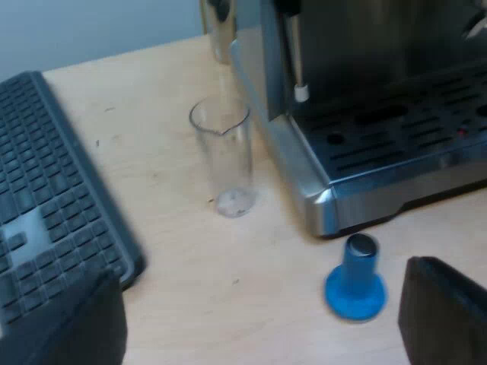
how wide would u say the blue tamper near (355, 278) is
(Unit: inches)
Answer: 1.8 inches
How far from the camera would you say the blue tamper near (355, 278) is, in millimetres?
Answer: 351 millimetres
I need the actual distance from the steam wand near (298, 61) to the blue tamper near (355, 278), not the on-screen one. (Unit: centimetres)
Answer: 20.7 centimetres
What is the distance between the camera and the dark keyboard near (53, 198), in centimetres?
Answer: 48.7 centimetres
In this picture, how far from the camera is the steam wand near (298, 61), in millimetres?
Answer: 430 millimetres
